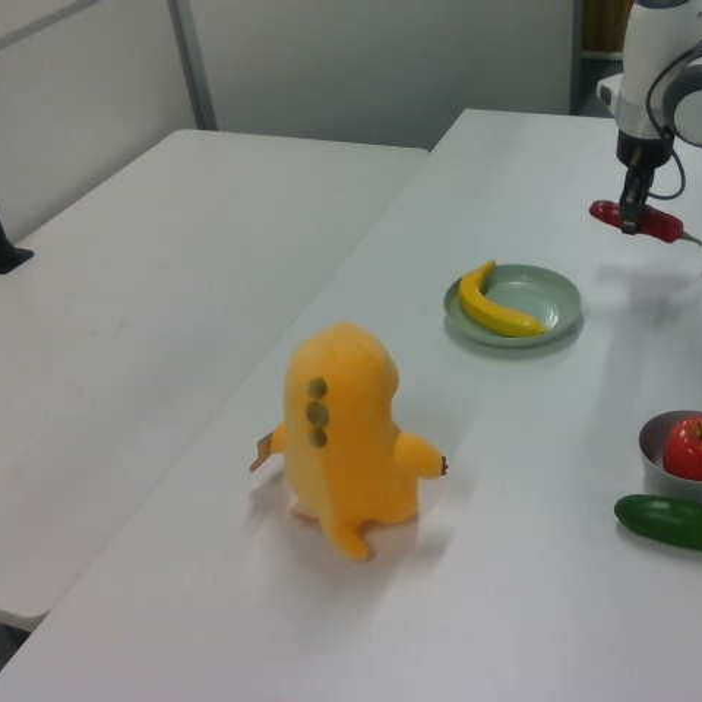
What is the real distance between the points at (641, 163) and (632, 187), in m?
0.038
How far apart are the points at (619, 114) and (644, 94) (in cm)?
5.5
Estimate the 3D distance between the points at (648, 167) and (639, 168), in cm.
1.2
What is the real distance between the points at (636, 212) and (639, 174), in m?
0.054
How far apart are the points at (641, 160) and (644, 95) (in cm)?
10.1
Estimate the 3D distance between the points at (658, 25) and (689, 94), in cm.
10.6
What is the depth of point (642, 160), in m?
1.192
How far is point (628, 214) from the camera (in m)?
1.259
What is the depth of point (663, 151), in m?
1.186
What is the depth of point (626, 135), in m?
1.188
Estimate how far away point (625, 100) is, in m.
1.140
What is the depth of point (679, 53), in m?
1.068
